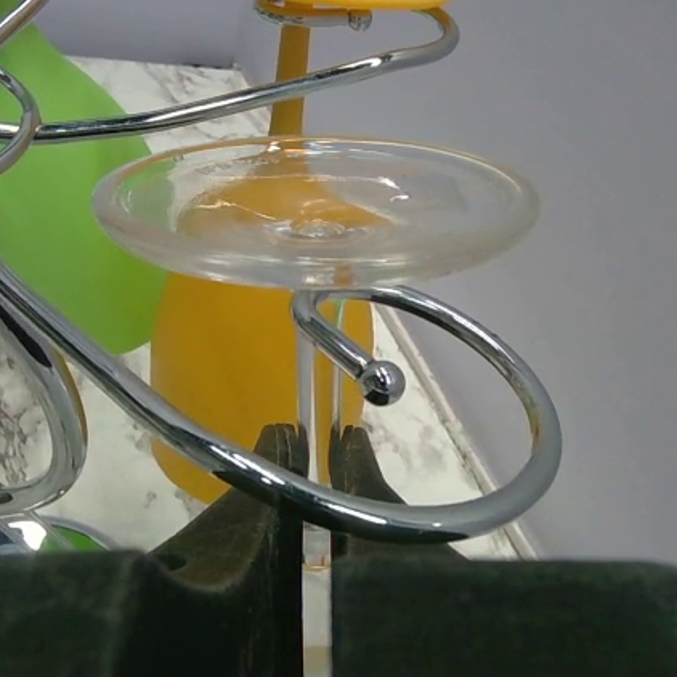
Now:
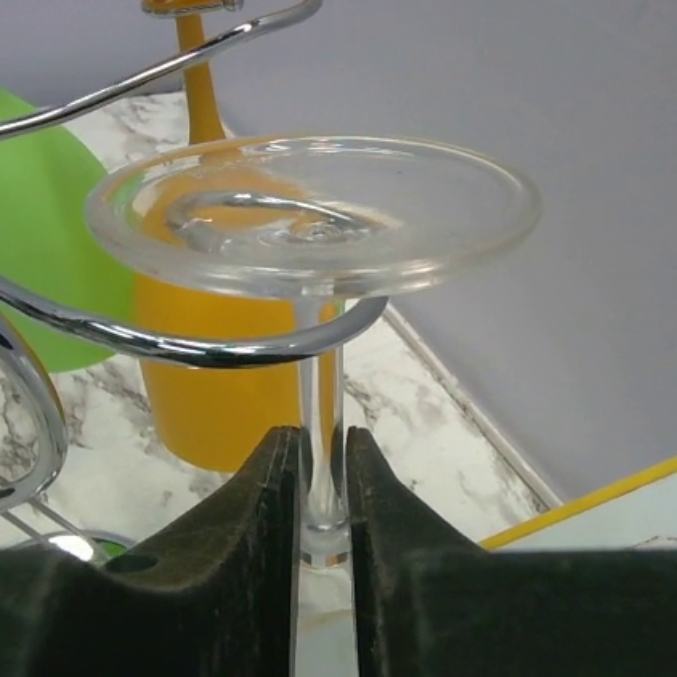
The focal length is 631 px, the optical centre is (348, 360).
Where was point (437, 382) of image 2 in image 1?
[441, 425]
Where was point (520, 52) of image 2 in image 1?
[604, 116]
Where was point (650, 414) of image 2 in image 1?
[661, 510]
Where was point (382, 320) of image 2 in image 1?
[396, 348]
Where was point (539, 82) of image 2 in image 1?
[618, 152]
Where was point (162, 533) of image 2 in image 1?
on the gripper
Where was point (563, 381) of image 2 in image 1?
[576, 454]
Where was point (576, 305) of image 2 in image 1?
[606, 383]
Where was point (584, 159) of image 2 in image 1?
[648, 240]
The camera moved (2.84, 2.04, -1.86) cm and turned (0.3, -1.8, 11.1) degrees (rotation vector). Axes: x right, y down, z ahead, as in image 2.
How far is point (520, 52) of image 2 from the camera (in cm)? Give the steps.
In image 1: (604, 116)
Lens distortion: small
Without the rotation = (604, 116) rotated by (-0.3, 1.8, -11.1) degrees = (574, 70)
Disparity in x = 574 - 520 = 54 px
Pixels from centre = 574 - 348 = 226 px
Depth = (focal length × move right - pixels from centre × move ahead) / disparity = (631 × 2.84 - 226 × (-1.86)) / 54 = (1792.04 - (-420.36)) / 54 = 2212.4 / 54 = 41.0 cm
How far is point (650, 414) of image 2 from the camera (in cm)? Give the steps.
In image 1: (661, 510)
Lens distortion: small
Without the rotation = (661, 510) rotated by (-0.3, 1.8, -11.1) degrees = (710, 450)
Disparity in x = 710 - 650 = 60 px
Pixels from centre = 710 - 348 = 362 px
Depth = (focal length × move right - pixels from centre × move ahead) / disparity = (631 × 2.84 - 362 × (-1.86)) / 60 = (1792.04 - (-673.32)) / 60 = 2465.36 / 60 = 41.1 cm
